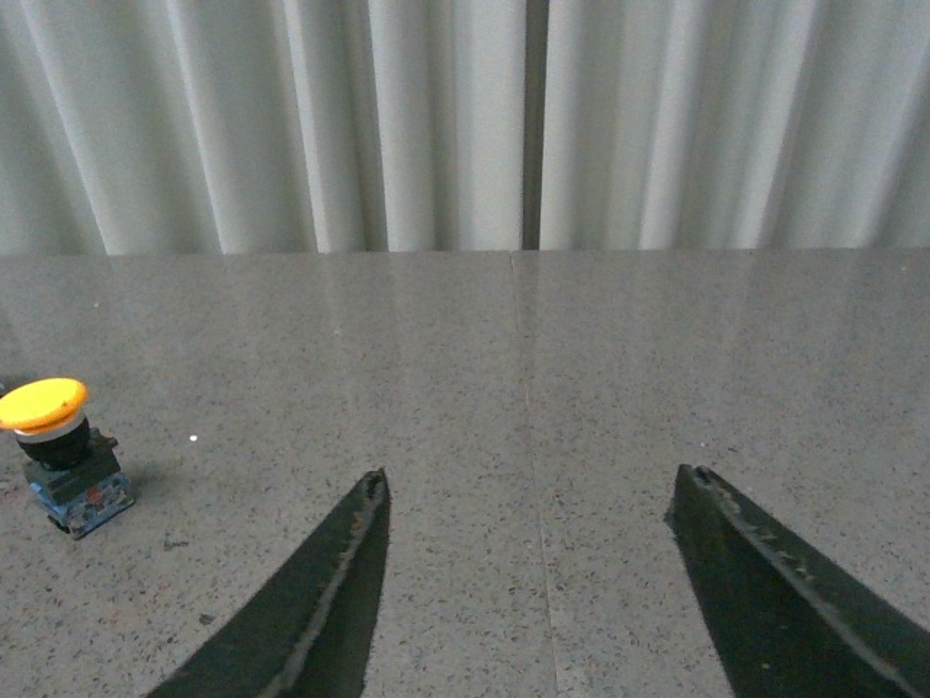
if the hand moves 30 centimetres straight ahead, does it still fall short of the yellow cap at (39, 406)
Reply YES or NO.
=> NO
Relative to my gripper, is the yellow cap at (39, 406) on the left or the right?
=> left
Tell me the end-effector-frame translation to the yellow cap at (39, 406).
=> left 20.9 centimetres, down 8.7 centimetres, forward 14.6 centimetres
